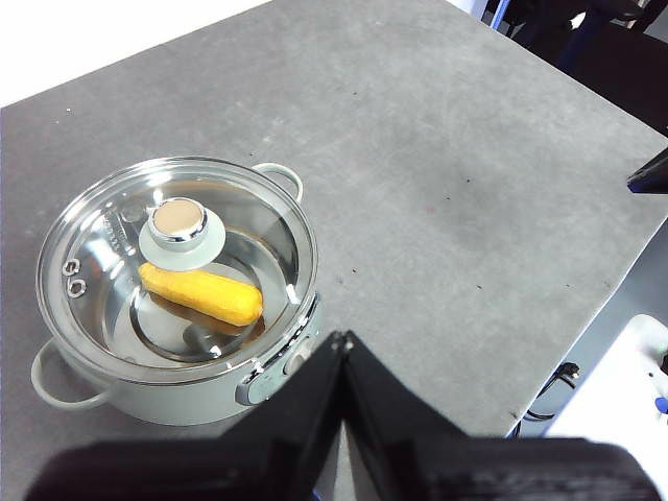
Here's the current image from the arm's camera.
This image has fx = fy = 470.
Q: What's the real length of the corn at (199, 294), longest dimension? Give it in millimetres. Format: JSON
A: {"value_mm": 131}
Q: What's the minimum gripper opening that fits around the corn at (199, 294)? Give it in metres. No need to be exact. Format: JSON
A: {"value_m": 0.04}
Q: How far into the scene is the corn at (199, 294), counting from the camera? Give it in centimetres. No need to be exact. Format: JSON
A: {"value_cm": 48}
